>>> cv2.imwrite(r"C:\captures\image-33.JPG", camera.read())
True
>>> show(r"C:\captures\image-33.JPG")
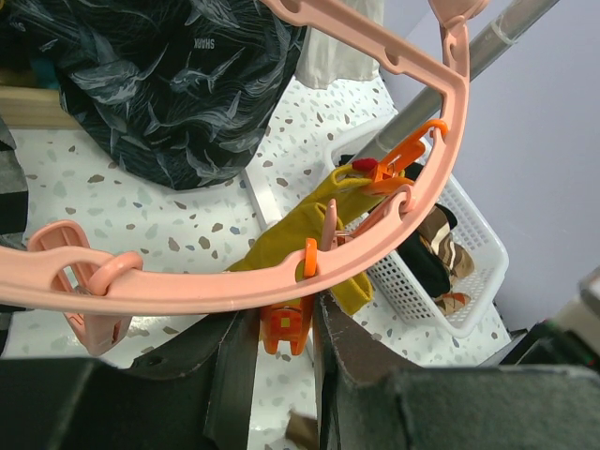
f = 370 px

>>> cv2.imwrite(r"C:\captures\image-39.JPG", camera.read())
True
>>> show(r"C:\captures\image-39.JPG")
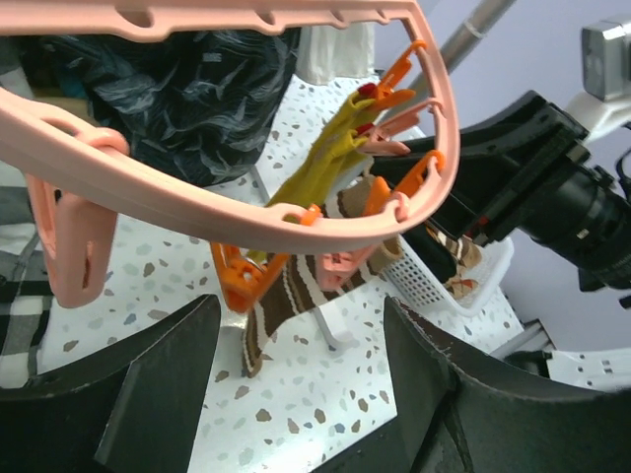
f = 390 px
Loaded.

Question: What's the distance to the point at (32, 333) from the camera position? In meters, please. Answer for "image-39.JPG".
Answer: ~0.379 m.

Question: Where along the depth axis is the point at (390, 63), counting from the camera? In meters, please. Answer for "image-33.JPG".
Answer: ~0.159 m.

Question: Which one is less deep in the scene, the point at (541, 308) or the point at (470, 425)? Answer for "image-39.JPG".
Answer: The point at (470, 425).

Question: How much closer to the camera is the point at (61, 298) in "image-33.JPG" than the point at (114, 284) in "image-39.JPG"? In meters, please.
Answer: 0.357 m.

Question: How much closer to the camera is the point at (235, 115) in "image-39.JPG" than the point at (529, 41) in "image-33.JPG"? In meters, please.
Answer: 0.191 m.

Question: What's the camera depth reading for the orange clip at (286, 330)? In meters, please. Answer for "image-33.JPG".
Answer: ~0.132 m.

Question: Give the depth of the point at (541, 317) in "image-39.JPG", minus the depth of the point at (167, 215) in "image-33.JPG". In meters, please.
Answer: 0.344 m.

